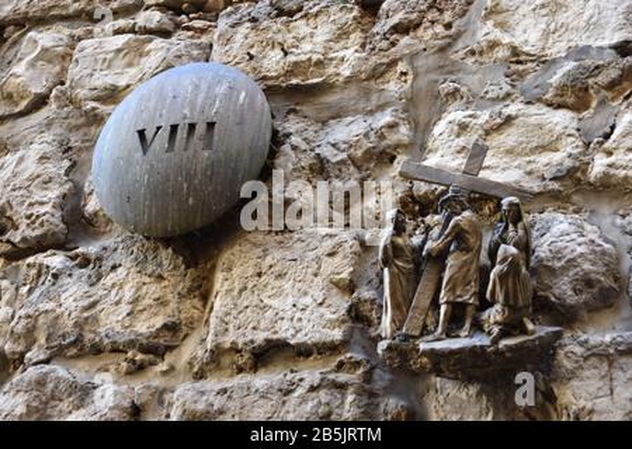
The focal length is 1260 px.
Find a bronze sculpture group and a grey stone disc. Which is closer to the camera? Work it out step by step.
Bronze sculpture group: pixel (458, 272), depth ≈ 227.6 cm
Grey stone disc: pixel (181, 149), depth ≈ 258.4 cm
Depths: 227.6 < 258.4
Answer: bronze sculpture group
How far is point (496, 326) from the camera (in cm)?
219.9
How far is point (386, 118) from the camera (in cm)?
267.0
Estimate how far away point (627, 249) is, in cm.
233.3
